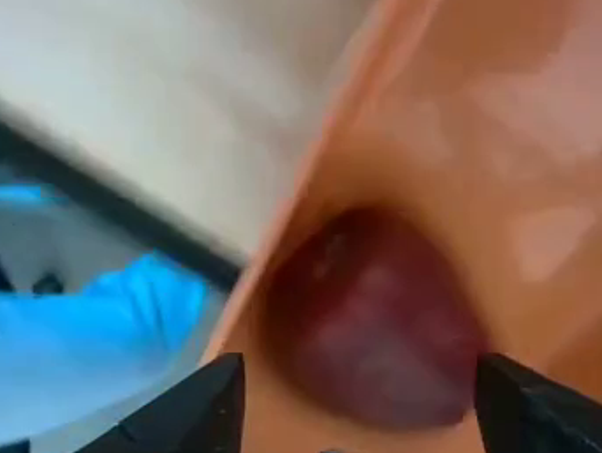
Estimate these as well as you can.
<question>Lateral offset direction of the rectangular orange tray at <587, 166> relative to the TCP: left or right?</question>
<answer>Right</answer>
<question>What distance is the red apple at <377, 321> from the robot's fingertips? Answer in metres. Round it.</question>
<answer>0.06m</answer>
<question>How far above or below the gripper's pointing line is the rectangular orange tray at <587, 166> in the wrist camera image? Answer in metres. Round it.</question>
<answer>0.03m up</answer>
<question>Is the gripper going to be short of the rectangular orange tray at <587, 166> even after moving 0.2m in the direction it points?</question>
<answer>No</answer>
